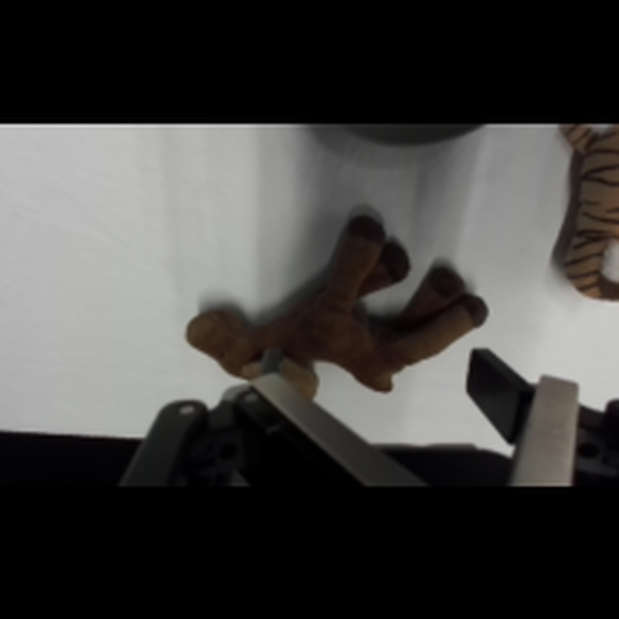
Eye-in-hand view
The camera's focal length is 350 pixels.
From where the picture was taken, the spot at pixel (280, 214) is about 11.5in away.
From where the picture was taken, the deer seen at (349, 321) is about 11.3in away.
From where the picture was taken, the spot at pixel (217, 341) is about 11.8in away.
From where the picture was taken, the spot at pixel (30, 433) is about 15.6in away.
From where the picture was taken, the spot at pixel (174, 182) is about 11.2in away.
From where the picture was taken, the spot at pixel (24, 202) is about 11.6in away.
